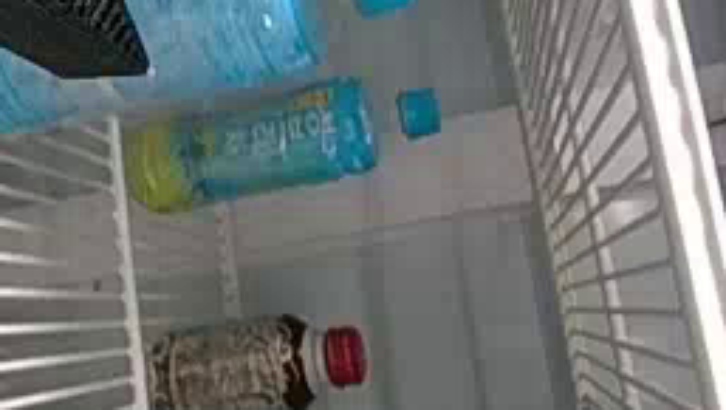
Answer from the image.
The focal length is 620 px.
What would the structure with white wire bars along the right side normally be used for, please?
Holding or storing items
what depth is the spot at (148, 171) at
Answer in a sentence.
It's roughly 39.5 centimeters from the lens.
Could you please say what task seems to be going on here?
A gripper seems to be picking up or placing drink bottles between white wire racks.
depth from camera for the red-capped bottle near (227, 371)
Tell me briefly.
Estimated at 35.9 centimeters.
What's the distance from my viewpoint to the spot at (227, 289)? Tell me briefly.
About 53.9 centimeters.
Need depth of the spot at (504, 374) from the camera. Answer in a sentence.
It's about 50.2 centimeters away.
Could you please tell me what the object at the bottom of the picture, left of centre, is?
A bottle with a red cap
